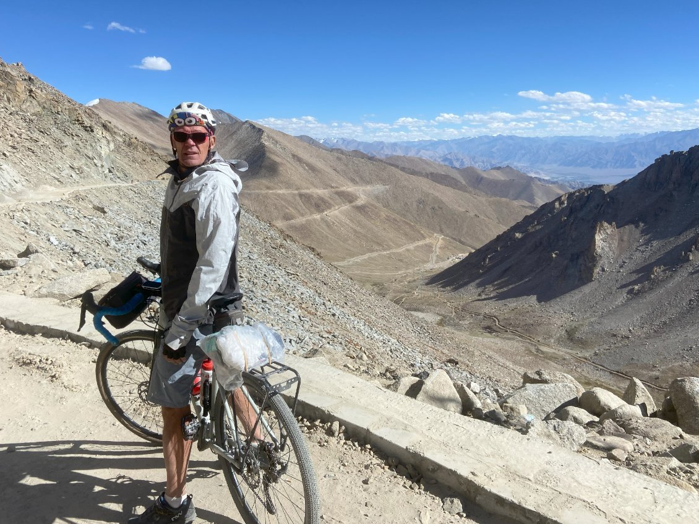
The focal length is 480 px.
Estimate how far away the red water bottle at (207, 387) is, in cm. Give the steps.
Opposite edges: (207, 358), (203, 416)
Physical span ≈ 39.1 cm
Span in the image = √((207 − 203)² + (416 − 358)²) = 58 px
Depth = focal length × physical span ÷ span in the image = 480 × 39.1 ÷ 58 = 323.6 cm
